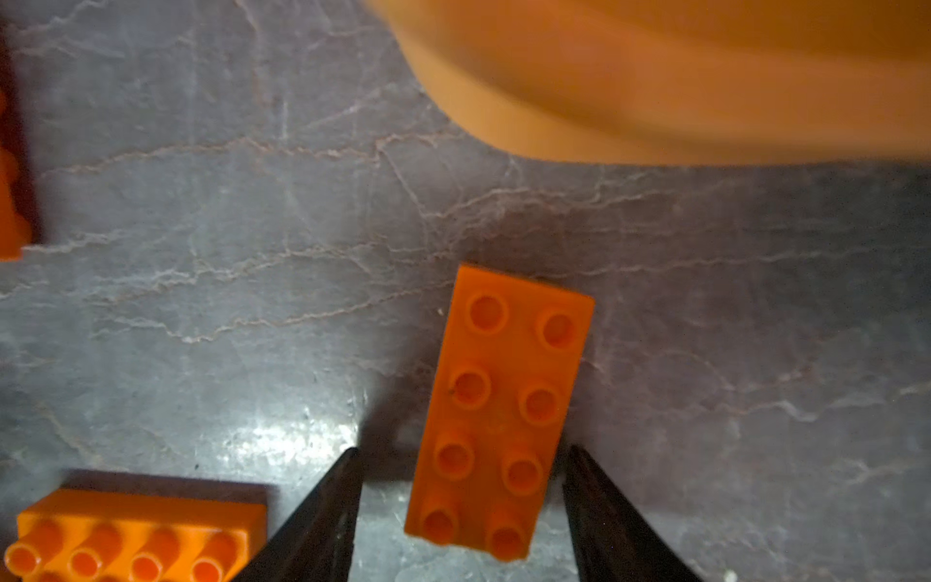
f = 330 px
Is the orange brick seen at column 503, row 403 to the gripper's left or to its right?
Answer: right
